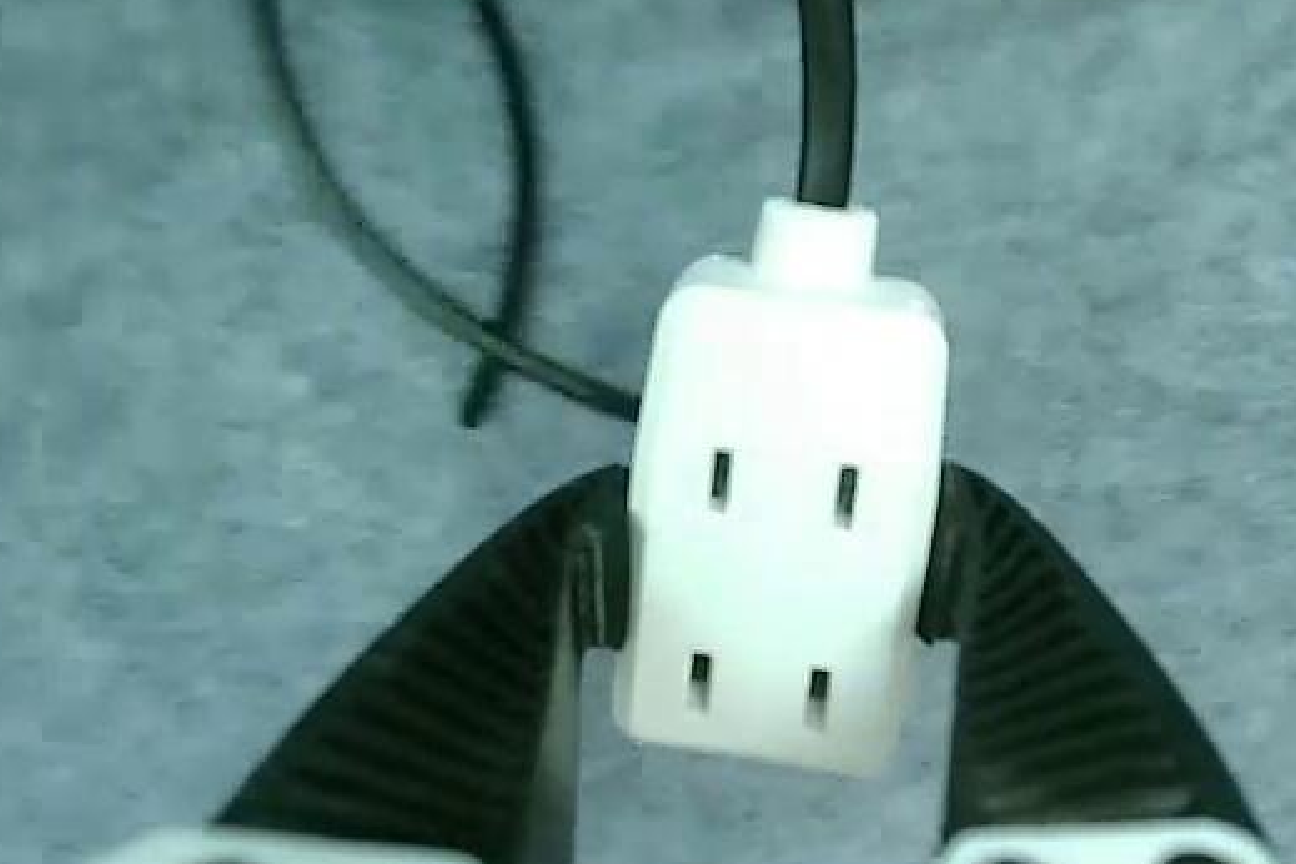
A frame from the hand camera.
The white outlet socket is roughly 3.1 centimeters across.
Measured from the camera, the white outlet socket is 11.0 centimeters away.
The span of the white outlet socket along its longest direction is 5.6 centimeters.
